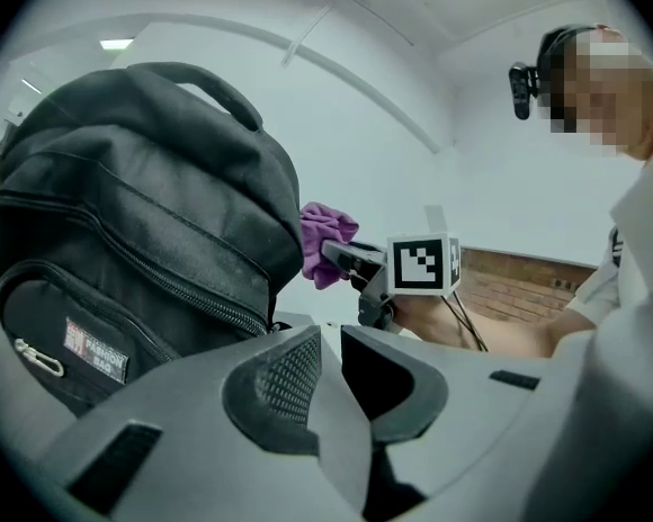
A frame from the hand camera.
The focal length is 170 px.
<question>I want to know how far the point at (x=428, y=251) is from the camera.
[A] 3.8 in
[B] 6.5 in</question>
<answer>B</answer>
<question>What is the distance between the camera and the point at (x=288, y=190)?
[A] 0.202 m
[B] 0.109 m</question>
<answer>B</answer>
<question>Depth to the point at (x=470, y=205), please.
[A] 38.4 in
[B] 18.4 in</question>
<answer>A</answer>
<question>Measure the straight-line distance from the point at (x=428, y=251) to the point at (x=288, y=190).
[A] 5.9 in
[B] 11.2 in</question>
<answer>A</answer>
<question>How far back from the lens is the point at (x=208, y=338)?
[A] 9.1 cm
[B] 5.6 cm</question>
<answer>A</answer>
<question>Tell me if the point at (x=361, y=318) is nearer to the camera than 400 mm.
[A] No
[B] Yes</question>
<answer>B</answer>
